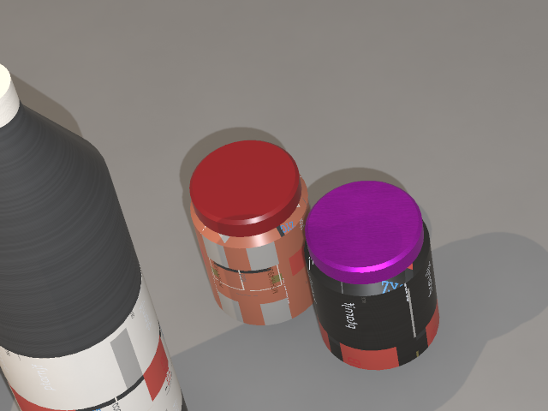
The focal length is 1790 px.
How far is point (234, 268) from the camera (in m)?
1.045
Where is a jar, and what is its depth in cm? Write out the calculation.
Position in the image: (253, 230)
Opposite edges: (237, 141), (273, 323)
Size in the image = sqrt((273 - 237)**2 + (323 - 141)**2) = 186 px
Real size ~ 11.5 cm
Distance from the camera = focal length * real size / size in the image = 1790 * 11.5 / 186 = 110.7 cm
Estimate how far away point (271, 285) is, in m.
1.056
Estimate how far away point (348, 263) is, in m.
0.988
